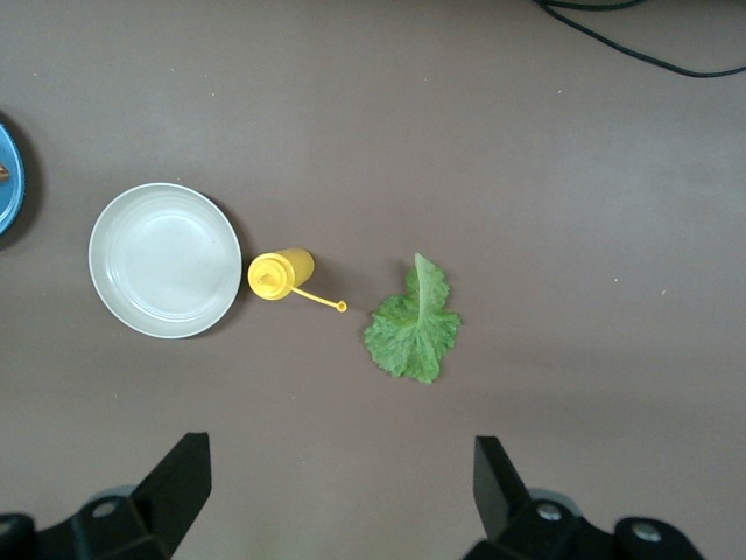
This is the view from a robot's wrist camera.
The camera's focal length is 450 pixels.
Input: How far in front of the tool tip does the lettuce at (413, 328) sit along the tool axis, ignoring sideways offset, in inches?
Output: about 16.2 in
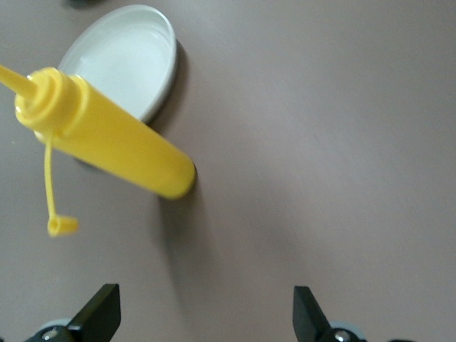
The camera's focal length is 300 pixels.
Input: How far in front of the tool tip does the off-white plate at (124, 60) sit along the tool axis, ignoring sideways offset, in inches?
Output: about 9.1 in
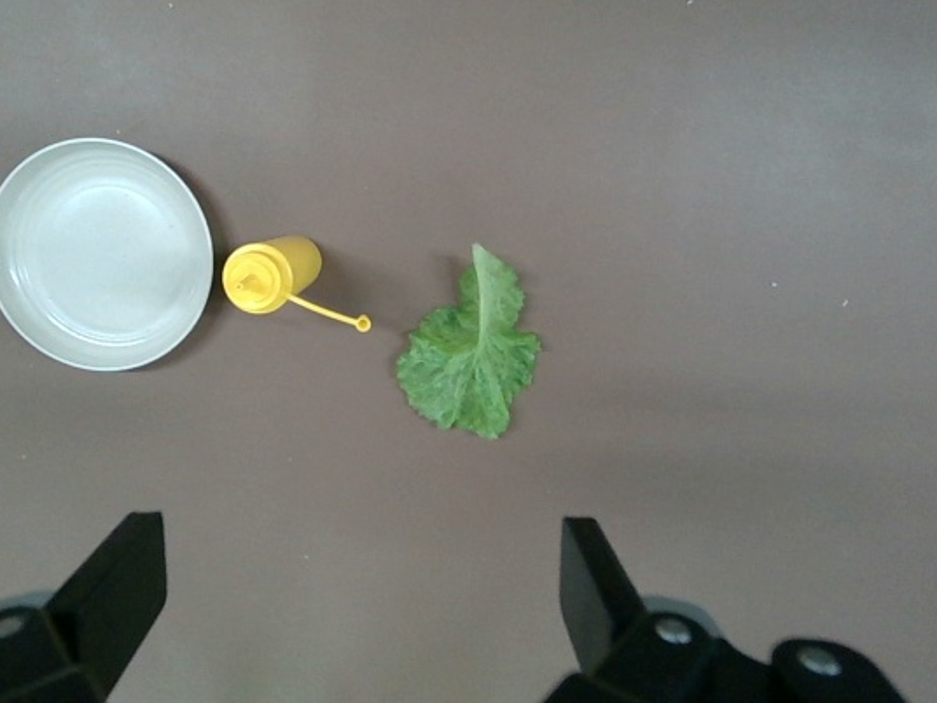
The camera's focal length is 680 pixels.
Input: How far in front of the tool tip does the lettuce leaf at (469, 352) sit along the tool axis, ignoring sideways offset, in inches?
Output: about 16.1 in
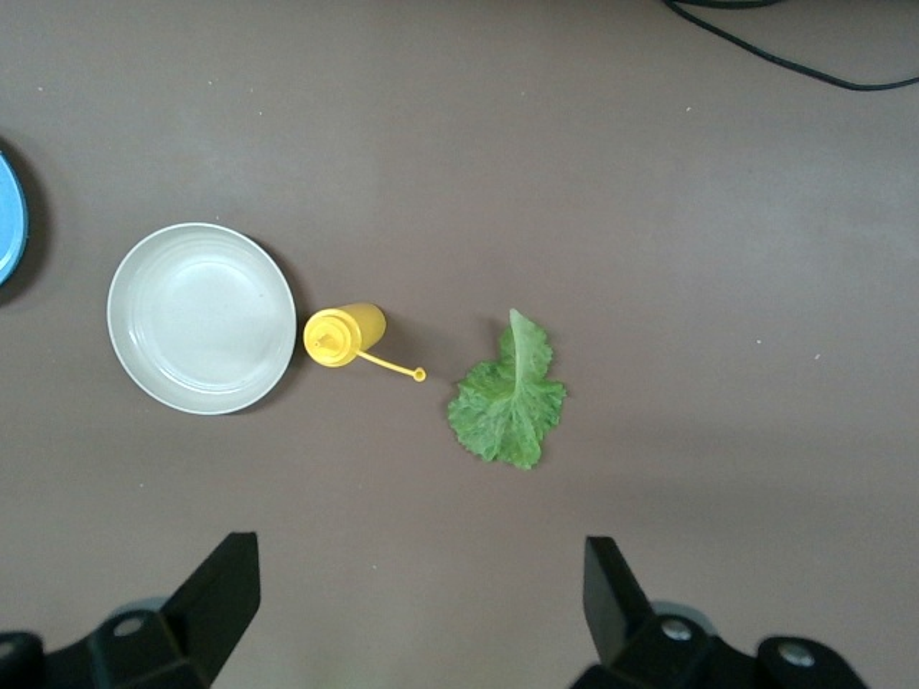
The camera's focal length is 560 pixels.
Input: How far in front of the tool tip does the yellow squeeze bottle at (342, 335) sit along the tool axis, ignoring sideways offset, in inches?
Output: about 11.2 in
